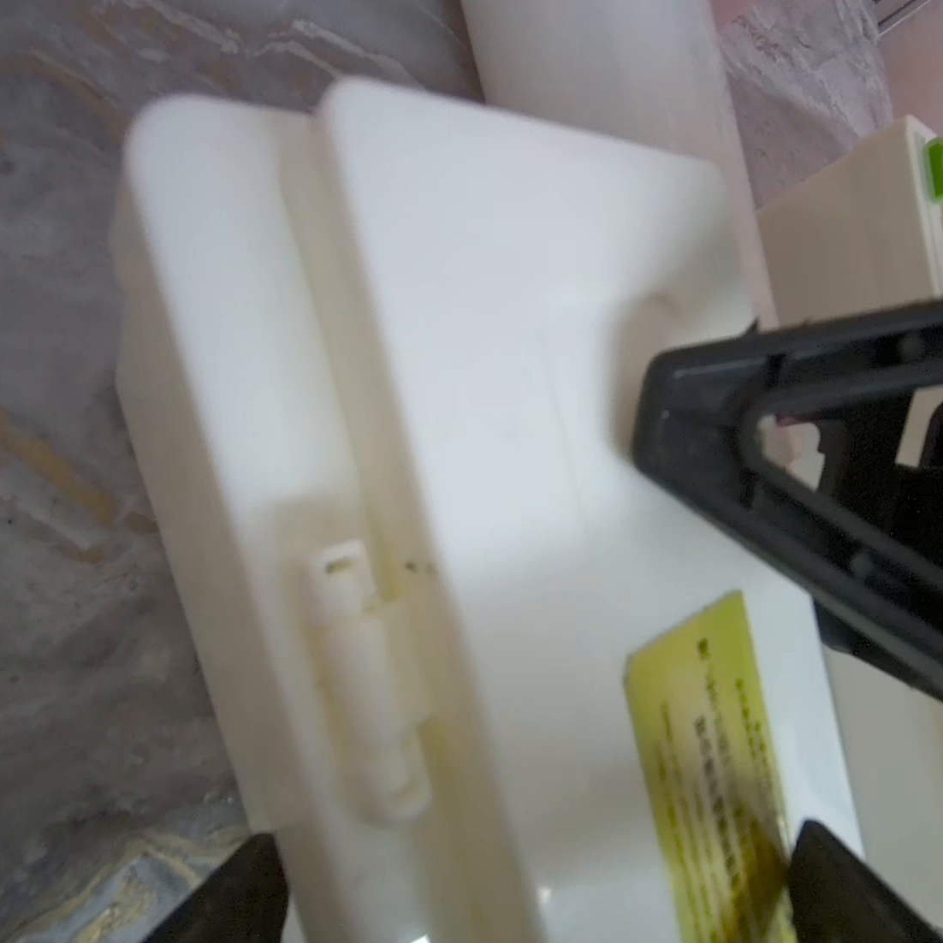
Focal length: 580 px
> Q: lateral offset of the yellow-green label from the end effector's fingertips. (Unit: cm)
2.5 to the right
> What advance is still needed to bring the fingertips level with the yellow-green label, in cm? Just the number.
0.8
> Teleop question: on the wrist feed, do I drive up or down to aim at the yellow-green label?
up
